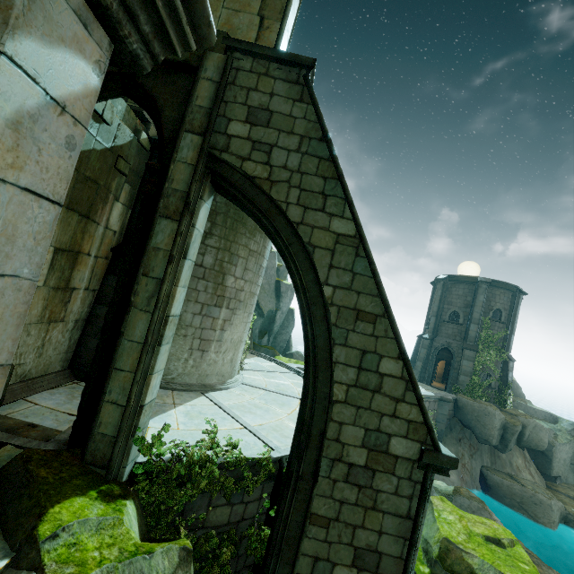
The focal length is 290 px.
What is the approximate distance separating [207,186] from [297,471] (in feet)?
16.5

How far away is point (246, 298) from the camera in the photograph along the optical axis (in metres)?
10.8

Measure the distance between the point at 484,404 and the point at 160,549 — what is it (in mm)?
22865

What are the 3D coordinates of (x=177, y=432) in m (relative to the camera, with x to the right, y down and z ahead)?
(-2.53, 3.35, 6.60)

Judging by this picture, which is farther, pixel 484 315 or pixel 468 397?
pixel 484 315

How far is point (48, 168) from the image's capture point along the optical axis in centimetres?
135

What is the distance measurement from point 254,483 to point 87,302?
21.5ft

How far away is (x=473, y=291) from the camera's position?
949 inches

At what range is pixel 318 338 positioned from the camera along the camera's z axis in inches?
188

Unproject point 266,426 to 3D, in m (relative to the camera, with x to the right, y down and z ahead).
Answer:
(-0.57, 3.97, 8.17)

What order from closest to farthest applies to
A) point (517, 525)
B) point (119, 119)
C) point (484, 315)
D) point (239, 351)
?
1. point (119, 119)
2. point (239, 351)
3. point (517, 525)
4. point (484, 315)

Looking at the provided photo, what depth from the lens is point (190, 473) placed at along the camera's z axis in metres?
5.24

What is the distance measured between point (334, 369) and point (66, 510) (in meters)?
3.97

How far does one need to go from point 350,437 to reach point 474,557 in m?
7.92

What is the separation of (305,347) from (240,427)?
13.7 ft

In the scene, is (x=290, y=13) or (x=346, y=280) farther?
(x=290, y=13)

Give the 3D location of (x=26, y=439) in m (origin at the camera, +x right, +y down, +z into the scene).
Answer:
(-4.35, 2.55, 4.79)

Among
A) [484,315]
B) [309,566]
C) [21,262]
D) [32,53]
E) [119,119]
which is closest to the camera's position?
[32,53]

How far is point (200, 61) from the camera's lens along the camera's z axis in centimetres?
495

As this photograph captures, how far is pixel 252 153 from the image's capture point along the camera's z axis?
194 inches

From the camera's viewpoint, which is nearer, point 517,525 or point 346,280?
point 346,280

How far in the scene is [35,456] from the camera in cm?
407

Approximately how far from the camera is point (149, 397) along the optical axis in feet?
16.0
